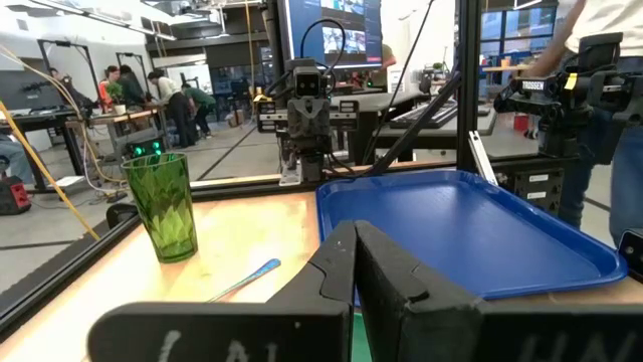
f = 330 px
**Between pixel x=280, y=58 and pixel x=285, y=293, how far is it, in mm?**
It comes to 863 mm.

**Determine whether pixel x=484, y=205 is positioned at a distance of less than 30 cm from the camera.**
no

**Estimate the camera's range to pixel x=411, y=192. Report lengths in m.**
0.695 m or so.

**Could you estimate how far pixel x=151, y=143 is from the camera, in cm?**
I'd estimate 360.9 cm.

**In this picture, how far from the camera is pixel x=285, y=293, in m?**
0.062 m, roughly.

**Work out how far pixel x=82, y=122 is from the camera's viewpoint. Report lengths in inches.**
The depth is 124.0 in.

